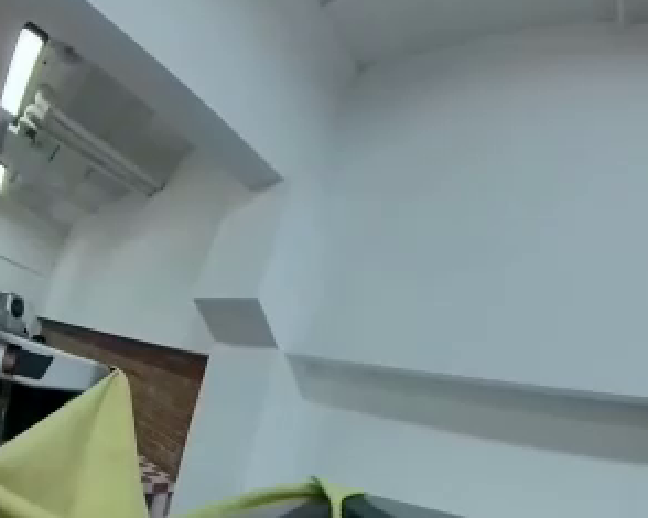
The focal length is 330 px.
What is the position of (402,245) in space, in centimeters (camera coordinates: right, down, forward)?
(26.1, -4.9, 111.8)

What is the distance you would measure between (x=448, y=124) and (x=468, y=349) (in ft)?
3.04

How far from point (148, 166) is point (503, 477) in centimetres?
358.0

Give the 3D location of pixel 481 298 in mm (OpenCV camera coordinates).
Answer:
(440, 99, 873)

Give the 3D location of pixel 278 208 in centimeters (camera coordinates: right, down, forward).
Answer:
(-17.1, -19.5, 129.5)

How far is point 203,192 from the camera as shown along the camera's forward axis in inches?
94.95

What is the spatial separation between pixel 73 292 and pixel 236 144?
3.73 meters

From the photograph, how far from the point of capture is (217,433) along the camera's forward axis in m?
1.14

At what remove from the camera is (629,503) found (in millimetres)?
499

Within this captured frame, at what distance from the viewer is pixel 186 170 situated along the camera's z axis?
289.8 centimetres

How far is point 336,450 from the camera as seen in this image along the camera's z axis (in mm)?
1038

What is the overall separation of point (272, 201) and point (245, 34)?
0.70 meters

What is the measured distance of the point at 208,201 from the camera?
229.2 cm

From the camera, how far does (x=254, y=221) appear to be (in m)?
1.35

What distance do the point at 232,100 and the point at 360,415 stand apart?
1228 mm

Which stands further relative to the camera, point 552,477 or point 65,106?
point 65,106

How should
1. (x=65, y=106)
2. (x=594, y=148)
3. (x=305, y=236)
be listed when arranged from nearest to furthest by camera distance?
(x=594, y=148) → (x=305, y=236) → (x=65, y=106)

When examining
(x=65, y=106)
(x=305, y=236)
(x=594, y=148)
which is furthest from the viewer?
(x=65, y=106)

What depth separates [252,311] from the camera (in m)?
1.16

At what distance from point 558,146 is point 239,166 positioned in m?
1.19

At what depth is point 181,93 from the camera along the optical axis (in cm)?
109.7

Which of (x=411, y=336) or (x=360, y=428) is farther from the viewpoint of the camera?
(x=360, y=428)

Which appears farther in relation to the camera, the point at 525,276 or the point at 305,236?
the point at 305,236
